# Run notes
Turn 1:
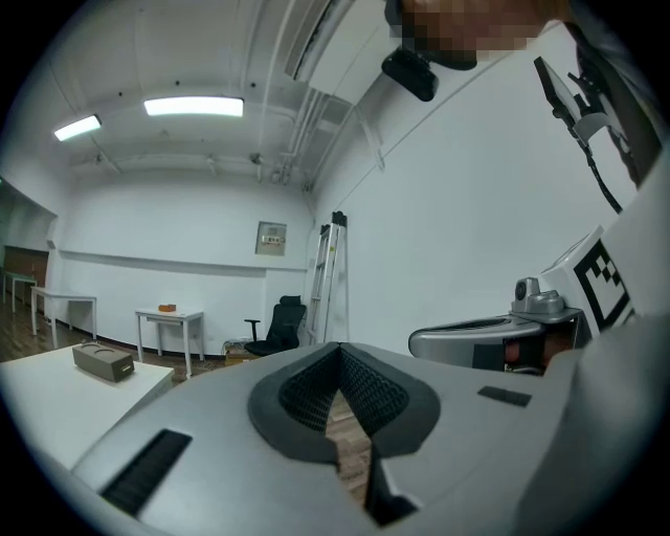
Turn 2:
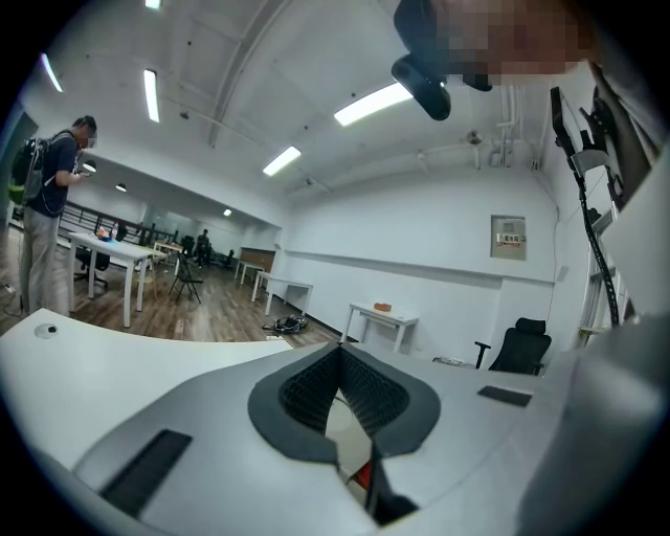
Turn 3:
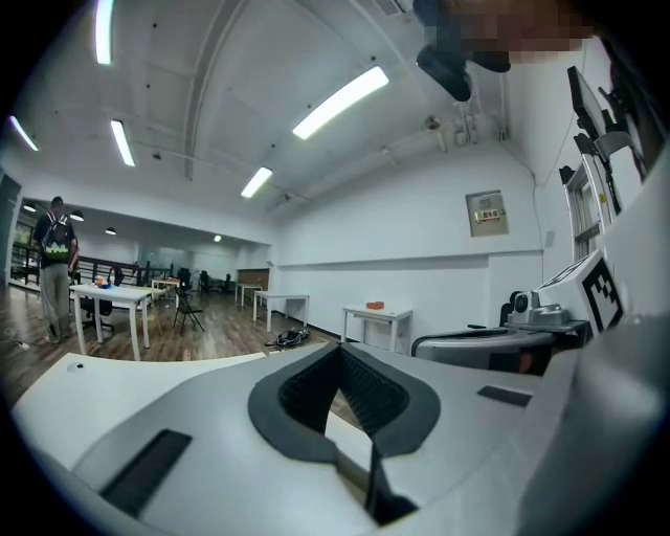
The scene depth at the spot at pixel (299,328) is 11 ft.
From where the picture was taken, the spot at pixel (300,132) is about 5 ft away.
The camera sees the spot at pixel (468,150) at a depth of 5 ft.
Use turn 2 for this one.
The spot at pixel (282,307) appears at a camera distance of 12 ft.
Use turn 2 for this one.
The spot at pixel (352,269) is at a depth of 9 ft.
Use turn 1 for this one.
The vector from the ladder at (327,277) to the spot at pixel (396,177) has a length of 3 ft.
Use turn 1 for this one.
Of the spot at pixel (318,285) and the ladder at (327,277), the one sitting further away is the spot at pixel (318,285).
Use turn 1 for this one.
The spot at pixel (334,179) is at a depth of 7 ft.
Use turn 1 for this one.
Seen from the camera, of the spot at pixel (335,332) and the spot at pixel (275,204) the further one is the spot at pixel (275,204).
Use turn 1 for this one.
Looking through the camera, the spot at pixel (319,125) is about 5 ft away.
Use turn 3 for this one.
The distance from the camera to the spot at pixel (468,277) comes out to 5 ft.
